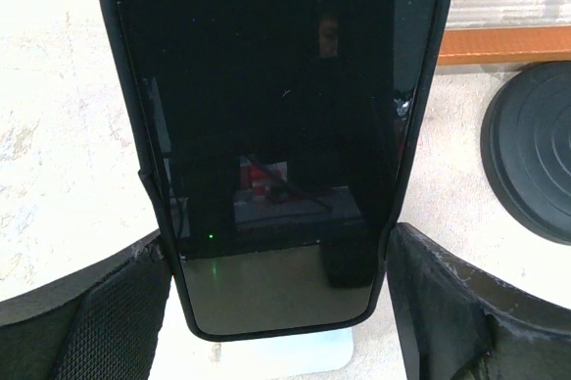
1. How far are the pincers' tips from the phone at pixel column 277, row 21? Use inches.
3.1
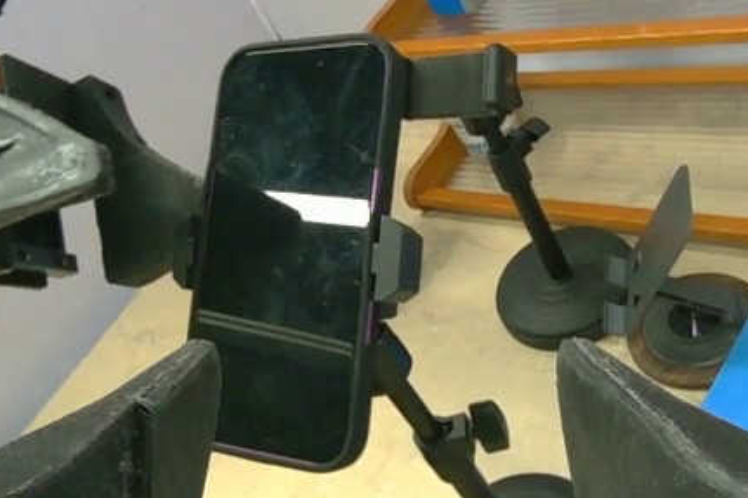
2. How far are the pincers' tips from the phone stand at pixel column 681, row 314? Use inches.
15.9
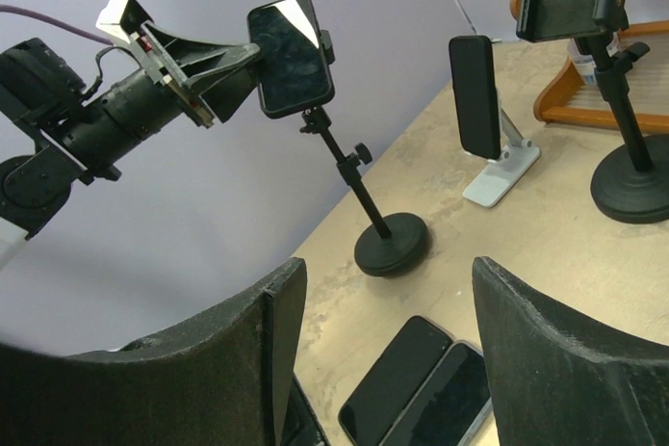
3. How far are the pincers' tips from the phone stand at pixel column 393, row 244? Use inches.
17.5
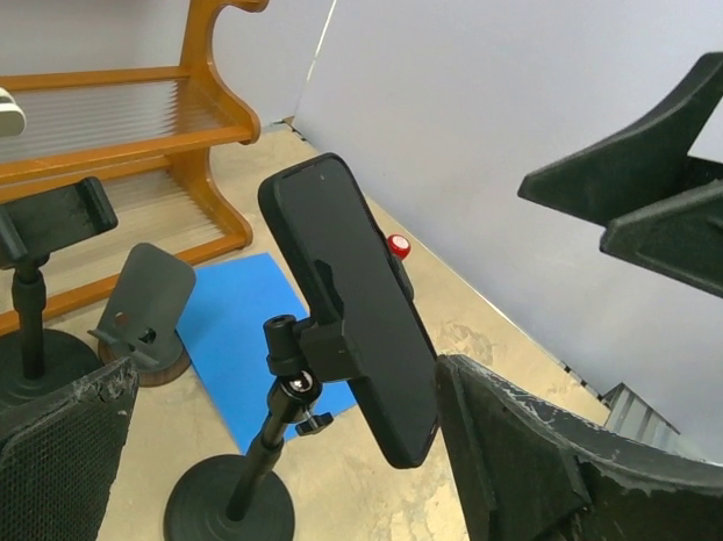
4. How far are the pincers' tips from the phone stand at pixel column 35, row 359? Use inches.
14.0
